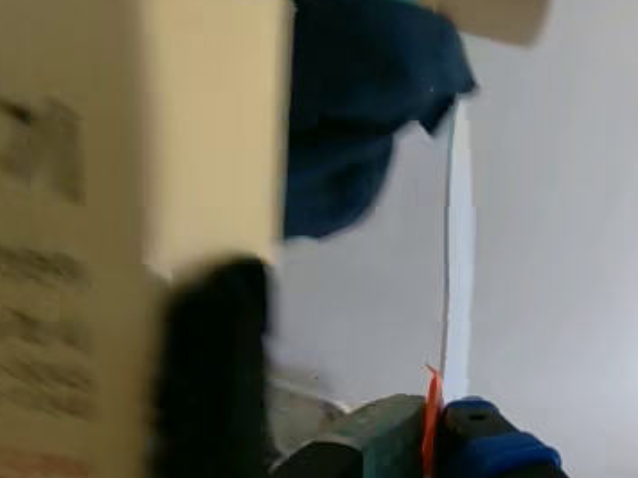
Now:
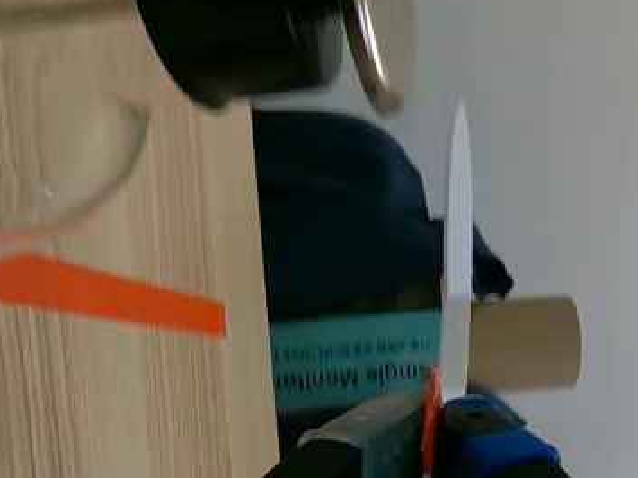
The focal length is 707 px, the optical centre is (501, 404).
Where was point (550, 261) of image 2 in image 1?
out of view
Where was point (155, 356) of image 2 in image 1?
out of view
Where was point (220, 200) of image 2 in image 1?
out of view
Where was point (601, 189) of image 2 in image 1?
out of view
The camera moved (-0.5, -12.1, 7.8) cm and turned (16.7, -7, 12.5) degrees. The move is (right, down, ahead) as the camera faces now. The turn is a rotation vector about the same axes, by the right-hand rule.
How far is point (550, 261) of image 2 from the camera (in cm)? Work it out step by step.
In image 1: out of view, so can't triangulate
Estimated depth: about 100.5 cm
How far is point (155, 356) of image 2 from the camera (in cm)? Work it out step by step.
In image 1: out of view, so can't triangulate
Estimated depth: about 31.6 cm
